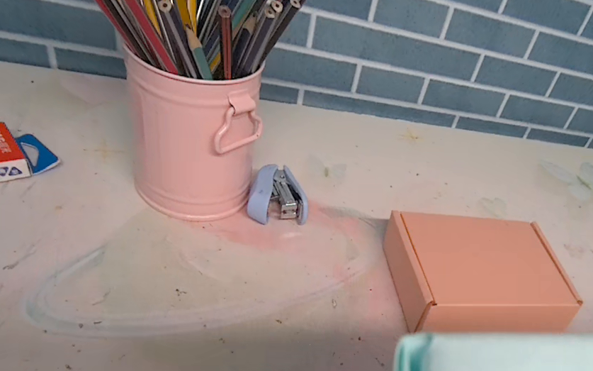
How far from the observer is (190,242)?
40.7cm

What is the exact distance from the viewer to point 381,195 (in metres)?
0.500

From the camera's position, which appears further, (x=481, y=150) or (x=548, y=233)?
(x=481, y=150)

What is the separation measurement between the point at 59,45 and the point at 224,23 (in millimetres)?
297

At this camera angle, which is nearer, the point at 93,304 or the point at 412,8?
the point at 93,304

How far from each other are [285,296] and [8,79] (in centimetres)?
33.0

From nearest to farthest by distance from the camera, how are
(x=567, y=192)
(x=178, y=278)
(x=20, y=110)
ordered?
1. (x=178, y=278)
2. (x=20, y=110)
3. (x=567, y=192)

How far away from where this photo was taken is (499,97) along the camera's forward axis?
0.661m

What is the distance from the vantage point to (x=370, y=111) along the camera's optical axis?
2.147 ft

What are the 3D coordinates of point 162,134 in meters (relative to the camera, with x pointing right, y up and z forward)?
(-0.090, 0.029, 0.388)

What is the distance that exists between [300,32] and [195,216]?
26.1 centimetres

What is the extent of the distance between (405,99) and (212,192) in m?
0.334

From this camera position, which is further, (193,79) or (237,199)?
(237,199)

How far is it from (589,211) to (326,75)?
370 mm

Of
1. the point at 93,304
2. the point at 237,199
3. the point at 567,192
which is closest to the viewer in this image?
the point at 93,304

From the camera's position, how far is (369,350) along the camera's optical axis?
1.140 ft

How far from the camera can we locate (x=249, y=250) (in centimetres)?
41.1

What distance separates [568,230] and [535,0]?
26.9 centimetres

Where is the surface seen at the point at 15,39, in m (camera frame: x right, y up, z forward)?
(-0.258, 0.122, 0.576)

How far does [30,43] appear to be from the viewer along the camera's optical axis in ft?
1.897

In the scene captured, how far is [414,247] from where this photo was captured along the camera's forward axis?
38.1 centimetres

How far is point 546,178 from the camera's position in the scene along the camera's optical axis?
23.52 inches

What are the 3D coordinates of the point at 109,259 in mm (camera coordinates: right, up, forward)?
(-130, -54, 384)
